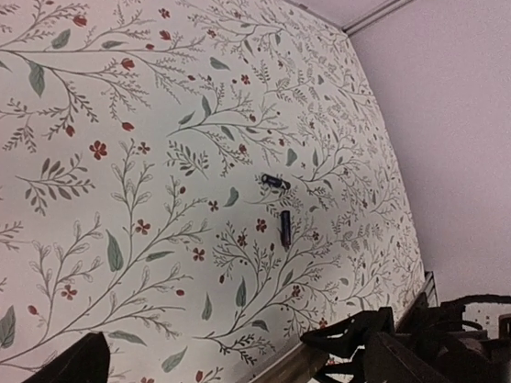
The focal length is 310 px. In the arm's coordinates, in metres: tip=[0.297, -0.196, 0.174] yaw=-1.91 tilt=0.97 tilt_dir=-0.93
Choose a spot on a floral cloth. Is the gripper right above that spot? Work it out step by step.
Floral cloth: pixel (121, 111)
Spot straight below the gripper: (98, 314)
Gap right in the image ~ -0.001 m
Gap up in the image ~ 0.185 m
Image right, in the arm's axes = (cos(yaw), sin(yaw)) = (cos(-1.91), sin(-1.91)) = (-0.333, -0.943)
Image up, in the arm's axes = (-sin(yaw), cos(yaw)) = (0.943, -0.333)
Move = gap right * image right + gap up * image up = -0.001 * (-0.333, -0.943) + 0.185 * (0.943, -0.333) = (0.175, -0.061) m
New position = tip + move = (0.297, -0.196) + (0.175, -0.061) = (0.472, -0.257) m
Distance to move = sqrt(0.175**2 + (-0.061)**2) = 0.185 m
Lined up (within 0.02 m)? 0.185 >= 0.02, so no
